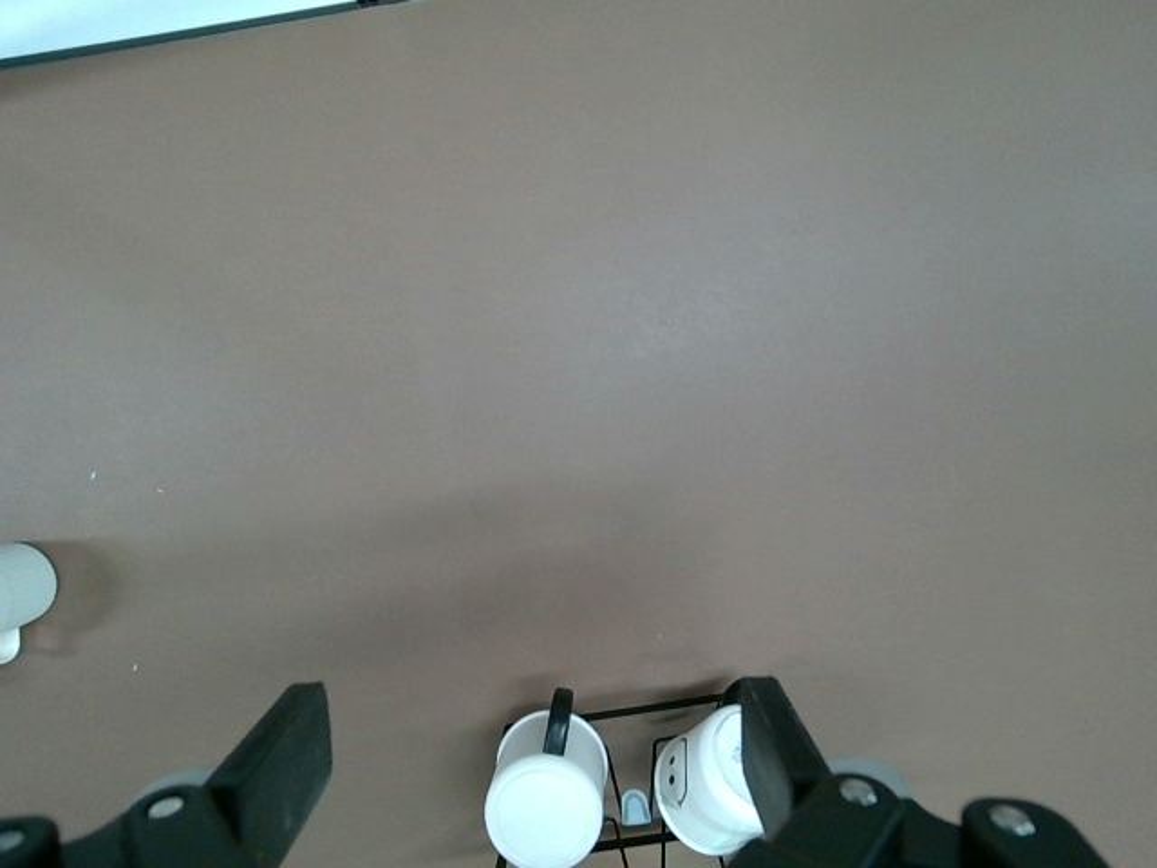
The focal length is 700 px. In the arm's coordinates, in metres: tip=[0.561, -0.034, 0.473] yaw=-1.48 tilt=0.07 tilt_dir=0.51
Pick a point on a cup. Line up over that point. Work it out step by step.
Cup: at (545, 800)
Where the gripper would land: (581, 475)
Gap right in the picture ≈ -0.028 m
Gap up in the picture ≈ -0.227 m
Picture right, in the arm's axes = (cos(yaw), sin(yaw)) = (cos(-1.48), sin(-1.48)) = (0.091, -0.996)
Picture up, in the arm's axes = (-sin(yaw), cos(yaw)) = (0.996, 0.091)
Move = gap right × picture right + gap up × picture up = -0.028 × (0.091, -0.996) + (-0.227) × (0.996, 0.091) = (-0.229, 0.007) m
Goal = tip + move = (0.561, -0.034) + (-0.229, 0.007) = (0.332, -0.027) m
Distance to move = √((-0.229)² + 0.007²) = 0.229 m
Already lined up (within 0.02 m)? 0.229 ≥ 0.02, so no
